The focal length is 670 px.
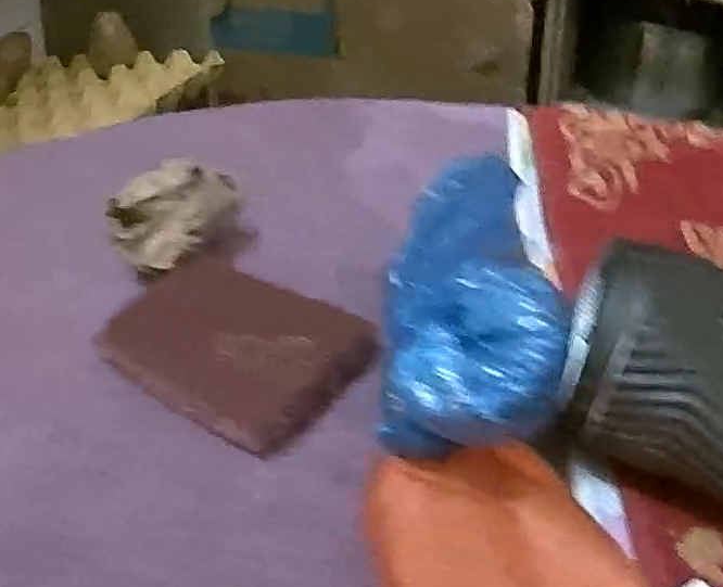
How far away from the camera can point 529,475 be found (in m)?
0.156

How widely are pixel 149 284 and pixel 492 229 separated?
0.133m

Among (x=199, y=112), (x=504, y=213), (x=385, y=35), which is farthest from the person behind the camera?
(x=385, y=35)

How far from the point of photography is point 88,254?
27.6 centimetres

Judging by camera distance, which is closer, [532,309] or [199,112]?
[532,309]

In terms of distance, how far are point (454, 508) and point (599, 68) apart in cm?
76.3

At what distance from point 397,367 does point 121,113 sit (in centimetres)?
52.4

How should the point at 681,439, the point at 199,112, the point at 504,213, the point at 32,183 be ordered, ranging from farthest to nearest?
the point at 199,112 → the point at 32,183 → the point at 504,213 → the point at 681,439

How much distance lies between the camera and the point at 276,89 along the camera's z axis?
2.357 feet

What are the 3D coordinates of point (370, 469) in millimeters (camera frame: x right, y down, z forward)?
(2, 47, 177)

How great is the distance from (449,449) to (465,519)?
0.061 feet

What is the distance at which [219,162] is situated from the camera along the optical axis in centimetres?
32.6

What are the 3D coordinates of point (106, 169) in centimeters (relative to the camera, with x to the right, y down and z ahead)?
(-13.6, -6.9, 33.6)

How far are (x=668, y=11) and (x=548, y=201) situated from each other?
61.0 cm

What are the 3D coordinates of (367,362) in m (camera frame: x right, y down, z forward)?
(0.002, 0.021, 0.207)

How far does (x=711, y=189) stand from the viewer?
0.301 m

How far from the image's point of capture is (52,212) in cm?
31.1

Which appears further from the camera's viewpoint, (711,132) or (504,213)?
(711,132)

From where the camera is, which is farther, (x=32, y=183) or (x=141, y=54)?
(x=141, y=54)

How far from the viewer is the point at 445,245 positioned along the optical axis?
0.637 feet

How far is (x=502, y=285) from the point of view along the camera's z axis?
14.9cm

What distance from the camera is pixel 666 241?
263 millimetres

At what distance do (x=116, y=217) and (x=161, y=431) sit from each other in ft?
0.300
